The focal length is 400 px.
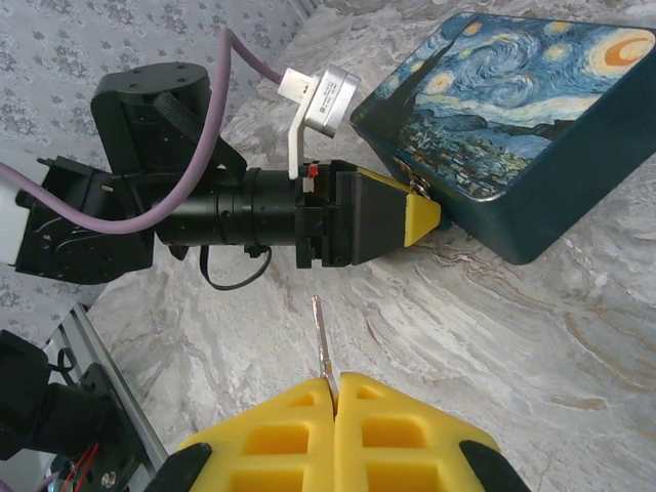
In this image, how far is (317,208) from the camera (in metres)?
0.25

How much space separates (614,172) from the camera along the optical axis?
0.794ft

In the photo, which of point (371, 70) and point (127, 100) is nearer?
point (127, 100)

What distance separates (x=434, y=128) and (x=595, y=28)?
0.10 m

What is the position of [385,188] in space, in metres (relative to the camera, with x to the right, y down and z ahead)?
(0.035, -0.036, 0.250)

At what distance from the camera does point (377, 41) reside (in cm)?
55.1

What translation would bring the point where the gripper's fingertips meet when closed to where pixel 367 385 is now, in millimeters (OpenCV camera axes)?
(7, -6, -9)

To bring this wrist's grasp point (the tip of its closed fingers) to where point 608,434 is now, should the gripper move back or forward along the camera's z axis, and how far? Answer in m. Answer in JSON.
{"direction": "forward", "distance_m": 0.097}

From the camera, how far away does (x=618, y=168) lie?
0.792 feet

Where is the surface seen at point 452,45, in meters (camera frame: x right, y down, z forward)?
(0.094, -0.154, 0.304)

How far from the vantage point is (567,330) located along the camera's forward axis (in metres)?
0.22

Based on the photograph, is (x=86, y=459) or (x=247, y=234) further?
(x=86, y=459)

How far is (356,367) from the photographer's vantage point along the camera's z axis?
292 millimetres

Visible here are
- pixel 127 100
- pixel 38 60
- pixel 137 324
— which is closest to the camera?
pixel 127 100

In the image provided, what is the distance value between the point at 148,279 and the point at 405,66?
1.462 feet

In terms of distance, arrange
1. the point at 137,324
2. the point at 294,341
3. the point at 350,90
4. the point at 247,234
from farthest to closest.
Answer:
the point at 137,324
the point at 294,341
the point at 247,234
the point at 350,90

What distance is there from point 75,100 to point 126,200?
49.1 centimetres

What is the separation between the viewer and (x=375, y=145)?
308 millimetres

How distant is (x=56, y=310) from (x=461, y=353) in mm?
681

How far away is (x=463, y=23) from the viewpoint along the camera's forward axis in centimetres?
31.0

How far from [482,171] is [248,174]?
0.496 feet

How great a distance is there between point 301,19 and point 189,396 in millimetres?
777

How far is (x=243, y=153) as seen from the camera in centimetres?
60.8

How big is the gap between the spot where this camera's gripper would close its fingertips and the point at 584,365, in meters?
0.18

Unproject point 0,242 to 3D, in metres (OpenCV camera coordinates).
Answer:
(-0.200, -0.002, 0.241)

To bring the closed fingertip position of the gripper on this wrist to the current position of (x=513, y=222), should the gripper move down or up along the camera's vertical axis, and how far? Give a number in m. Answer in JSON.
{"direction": "up", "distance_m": 0.049}

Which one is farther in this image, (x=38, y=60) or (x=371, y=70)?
(x=38, y=60)
